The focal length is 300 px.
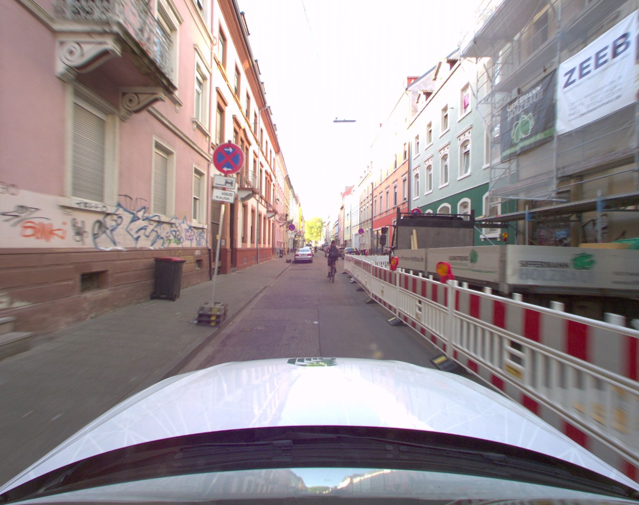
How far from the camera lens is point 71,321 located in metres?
4.70

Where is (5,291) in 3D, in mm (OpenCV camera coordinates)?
(-4020, 490, 3644)

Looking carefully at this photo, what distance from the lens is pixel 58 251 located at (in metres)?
4.45

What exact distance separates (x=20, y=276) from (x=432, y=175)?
20.3m

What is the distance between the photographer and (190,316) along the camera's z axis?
18.9 feet

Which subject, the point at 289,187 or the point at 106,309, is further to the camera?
the point at 289,187

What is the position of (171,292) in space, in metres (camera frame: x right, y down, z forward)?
(-3.63, 0.97, 7.14)

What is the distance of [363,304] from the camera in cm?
776

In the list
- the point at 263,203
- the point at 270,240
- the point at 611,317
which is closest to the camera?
the point at 611,317

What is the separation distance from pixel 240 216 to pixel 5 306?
1311 cm

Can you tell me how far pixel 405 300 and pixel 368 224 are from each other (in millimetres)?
36149

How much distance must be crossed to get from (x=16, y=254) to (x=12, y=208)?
609 millimetres

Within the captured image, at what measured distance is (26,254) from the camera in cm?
394

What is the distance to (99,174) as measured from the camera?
18.3ft

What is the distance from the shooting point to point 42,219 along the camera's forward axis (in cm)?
423

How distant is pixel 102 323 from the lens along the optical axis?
191 inches

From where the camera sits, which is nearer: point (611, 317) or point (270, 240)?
point (611, 317)

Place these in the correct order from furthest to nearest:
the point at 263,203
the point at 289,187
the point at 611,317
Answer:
the point at 289,187 > the point at 263,203 > the point at 611,317

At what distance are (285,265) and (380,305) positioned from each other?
51.2 feet

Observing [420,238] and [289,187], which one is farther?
[289,187]

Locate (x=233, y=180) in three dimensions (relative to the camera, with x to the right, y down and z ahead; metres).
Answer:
(-1.63, -1.33, 5.49)

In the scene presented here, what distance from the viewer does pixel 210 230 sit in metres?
11.5

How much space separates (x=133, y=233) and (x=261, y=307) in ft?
11.1
